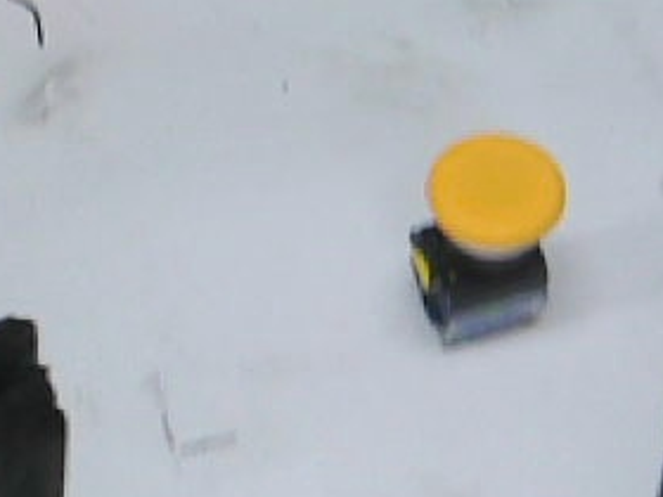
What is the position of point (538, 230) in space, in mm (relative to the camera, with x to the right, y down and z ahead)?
(55, -5, 309)

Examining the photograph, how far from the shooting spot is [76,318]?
0.380 metres

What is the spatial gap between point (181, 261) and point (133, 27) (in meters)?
0.104

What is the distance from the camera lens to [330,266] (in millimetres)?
388

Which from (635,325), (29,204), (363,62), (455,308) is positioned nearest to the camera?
(455,308)

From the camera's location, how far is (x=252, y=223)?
0.395 meters

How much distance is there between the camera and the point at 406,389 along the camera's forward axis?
36.6cm

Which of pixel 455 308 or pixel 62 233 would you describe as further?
pixel 62 233

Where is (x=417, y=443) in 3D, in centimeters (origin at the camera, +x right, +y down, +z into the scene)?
(2.6, 5.9, 35.8)

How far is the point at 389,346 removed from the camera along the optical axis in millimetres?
373

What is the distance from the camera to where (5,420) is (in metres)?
0.103

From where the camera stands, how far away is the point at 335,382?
0.367 metres

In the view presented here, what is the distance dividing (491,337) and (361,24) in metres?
0.136

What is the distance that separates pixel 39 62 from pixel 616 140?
213mm

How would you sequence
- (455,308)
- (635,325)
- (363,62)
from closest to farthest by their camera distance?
(455,308)
(635,325)
(363,62)

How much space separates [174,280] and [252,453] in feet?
0.212

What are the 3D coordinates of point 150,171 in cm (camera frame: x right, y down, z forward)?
(-6.3, -2.7, 40.7)

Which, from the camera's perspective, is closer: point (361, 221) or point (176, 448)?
point (176, 448)

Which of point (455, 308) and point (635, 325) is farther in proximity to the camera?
point (635, 325)

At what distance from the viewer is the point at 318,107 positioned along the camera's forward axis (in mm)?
418

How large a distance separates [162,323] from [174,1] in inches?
5.32

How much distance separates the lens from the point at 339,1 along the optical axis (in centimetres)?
44.2

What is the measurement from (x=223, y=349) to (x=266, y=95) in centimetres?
10.0
